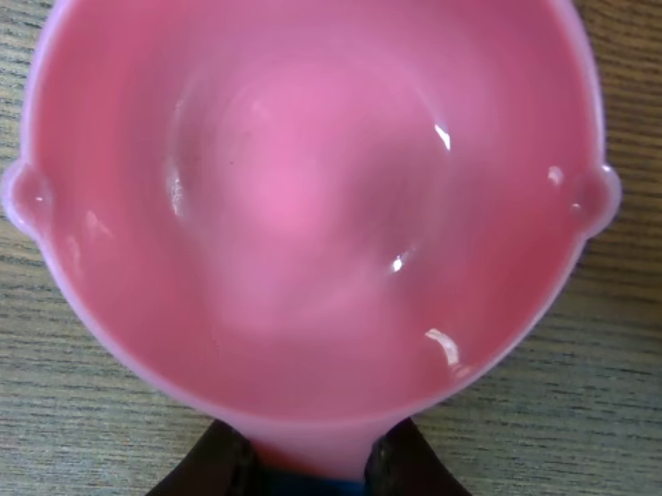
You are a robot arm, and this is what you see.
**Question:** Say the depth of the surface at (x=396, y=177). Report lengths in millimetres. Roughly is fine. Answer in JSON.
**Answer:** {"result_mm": 89}

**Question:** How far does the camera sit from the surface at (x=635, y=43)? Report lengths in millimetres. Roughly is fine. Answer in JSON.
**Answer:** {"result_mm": 99}

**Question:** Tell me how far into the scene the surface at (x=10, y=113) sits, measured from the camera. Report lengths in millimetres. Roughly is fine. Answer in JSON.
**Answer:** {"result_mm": 90}

